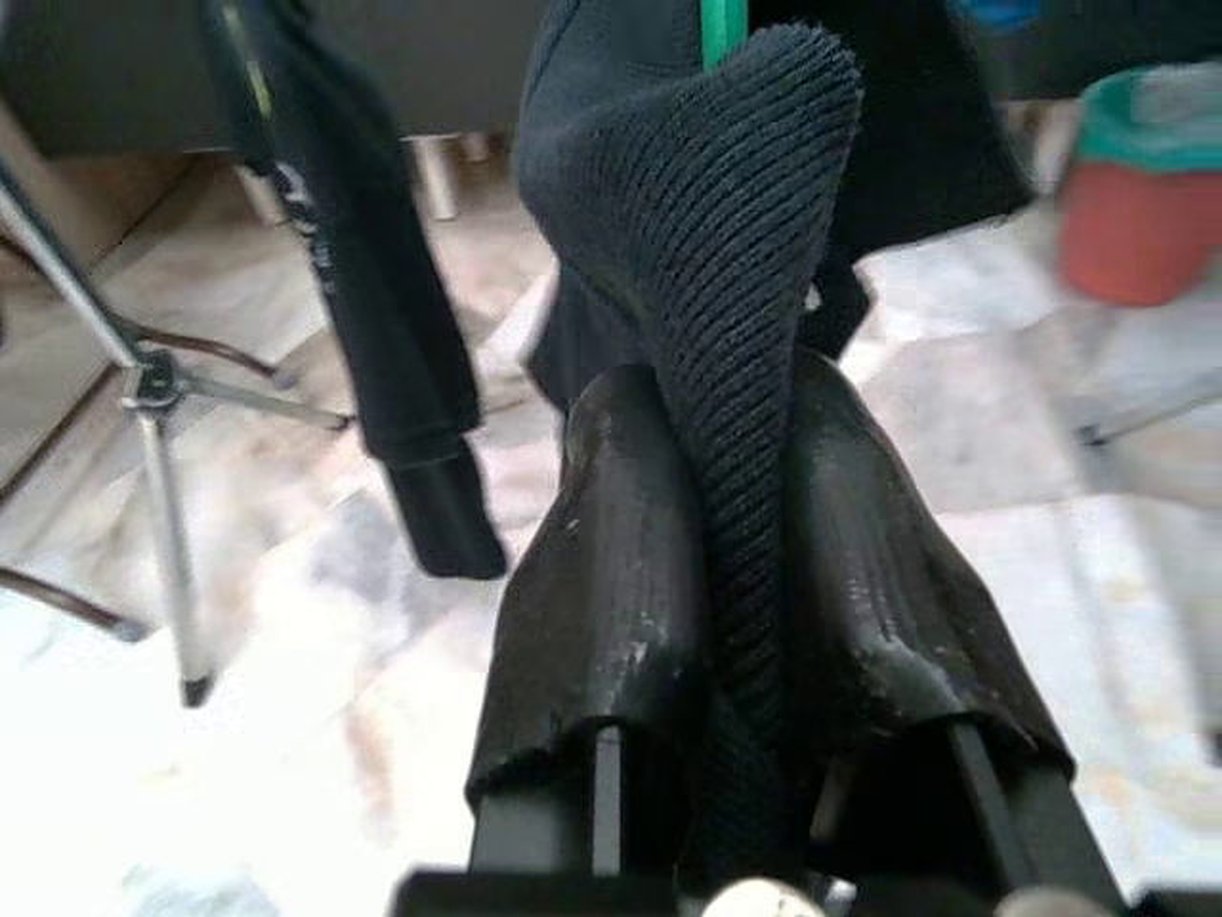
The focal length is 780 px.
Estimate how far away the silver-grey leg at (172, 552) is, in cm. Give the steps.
True size ≈ 34.3 cm
Endpoints: (145, 411), (201, 704)
Size in pixels = √((201 - 145)² + (704 - 411)²) = 298 px
Depth = focal length × true size / size in pixels = 780 × 34.3 / 298 = 89.8 cm
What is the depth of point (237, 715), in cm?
87.6
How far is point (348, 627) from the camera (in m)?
0.938
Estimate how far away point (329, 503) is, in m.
1.082
